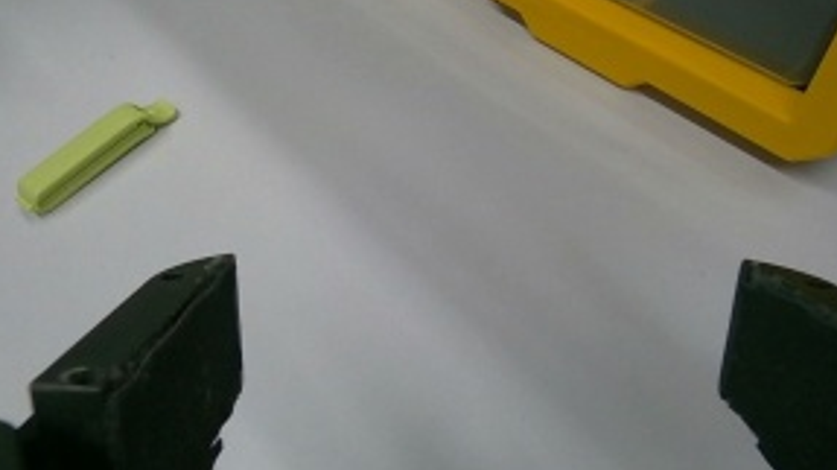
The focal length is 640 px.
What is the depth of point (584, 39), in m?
0.251
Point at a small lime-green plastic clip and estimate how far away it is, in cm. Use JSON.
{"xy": [129, 124], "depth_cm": 24.3}
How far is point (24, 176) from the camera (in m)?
0.231
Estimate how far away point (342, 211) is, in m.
0.224
